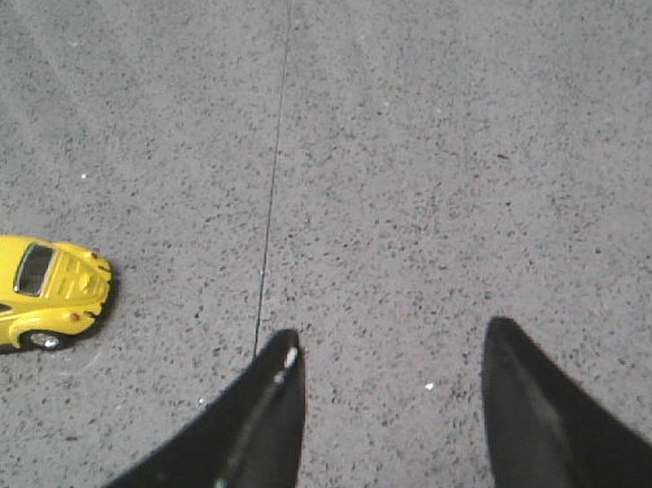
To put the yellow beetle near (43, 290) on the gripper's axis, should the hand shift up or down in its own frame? In the gripper's frame, the vertical direction toward the yellow beetle near (43, 290) is down.
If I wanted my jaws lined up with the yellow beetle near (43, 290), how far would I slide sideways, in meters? The left-right offset of the yellow beetle near (43, 290) with respect to the end effector is 0.152 m to the left.
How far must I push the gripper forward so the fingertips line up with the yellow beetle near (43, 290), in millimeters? Moving straight along its axis, the tool tip reaches the level of the yellow beetle near (43, 290) after 145 mm.
